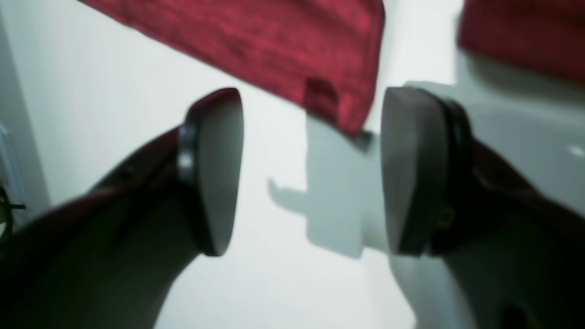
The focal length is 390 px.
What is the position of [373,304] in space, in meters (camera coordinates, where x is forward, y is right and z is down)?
(0.184, 0.038, 0.065)

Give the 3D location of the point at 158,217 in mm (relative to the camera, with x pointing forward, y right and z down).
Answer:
(81, -26, 10)

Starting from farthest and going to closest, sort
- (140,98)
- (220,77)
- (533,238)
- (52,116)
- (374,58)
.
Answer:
(52,116) → (140,98) → (220,77) → (374,58) → (533,238)

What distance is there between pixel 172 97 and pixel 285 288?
13.2 centimetres

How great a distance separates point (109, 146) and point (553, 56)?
0.334 m

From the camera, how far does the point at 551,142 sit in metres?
0.101

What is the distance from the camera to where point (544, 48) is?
93 mm

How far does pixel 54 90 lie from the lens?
0.390 meters

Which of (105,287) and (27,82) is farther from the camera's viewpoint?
(27,82)

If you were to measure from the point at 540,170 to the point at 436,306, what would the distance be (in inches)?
3.00

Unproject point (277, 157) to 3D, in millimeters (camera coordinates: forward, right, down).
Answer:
(191, -7, -4)

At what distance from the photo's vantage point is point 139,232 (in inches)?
3.00

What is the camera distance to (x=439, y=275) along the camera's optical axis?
14.9 cm

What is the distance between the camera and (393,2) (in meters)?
0.117

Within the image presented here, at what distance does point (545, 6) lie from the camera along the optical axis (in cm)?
8.9

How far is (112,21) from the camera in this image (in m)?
0.255

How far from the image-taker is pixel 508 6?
0.095m

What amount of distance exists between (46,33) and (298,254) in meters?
0.300

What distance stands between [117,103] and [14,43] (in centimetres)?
21.5

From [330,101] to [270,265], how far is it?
0.123 metres

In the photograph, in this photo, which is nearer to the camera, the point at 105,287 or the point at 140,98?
the point at 105,287

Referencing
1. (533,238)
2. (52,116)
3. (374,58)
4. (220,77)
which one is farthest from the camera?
(52,116)

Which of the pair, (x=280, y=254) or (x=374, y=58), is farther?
(x=280, y=254)
